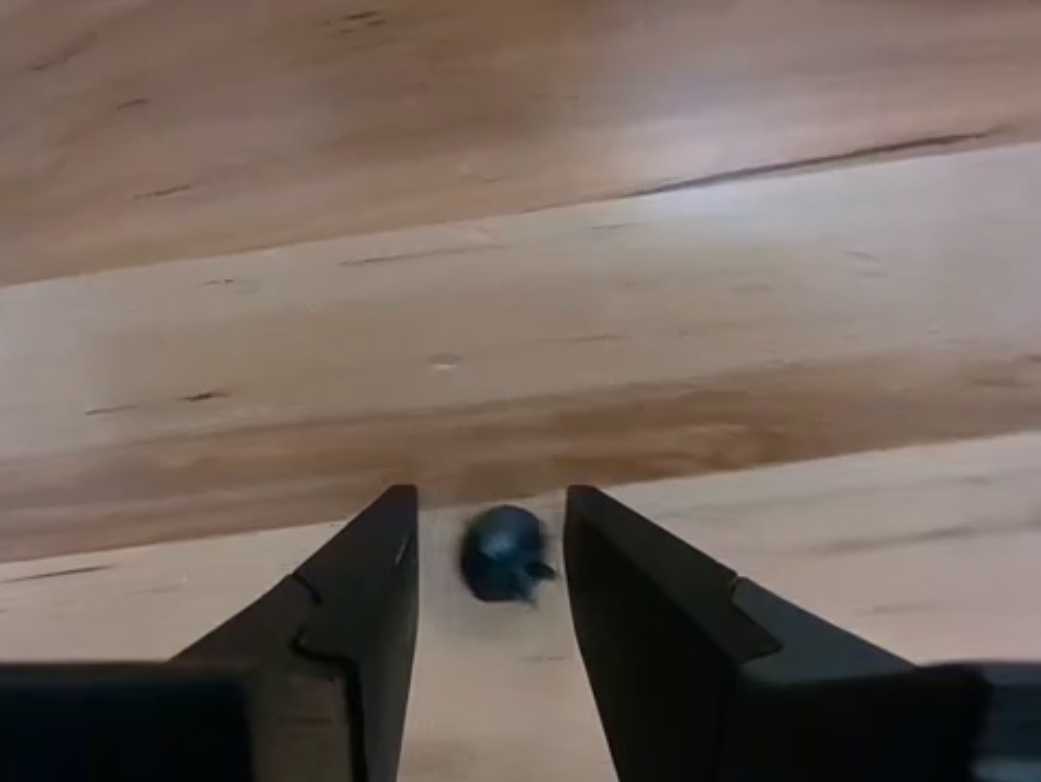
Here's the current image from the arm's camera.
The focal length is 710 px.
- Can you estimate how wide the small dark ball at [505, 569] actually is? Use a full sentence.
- The small dark ball at [505, 569] measures 1.3 centimeters across.
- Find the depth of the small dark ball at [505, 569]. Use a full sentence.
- The picture puts the small dark ball at [505, 569] at a depth of 11.5 centimeters.
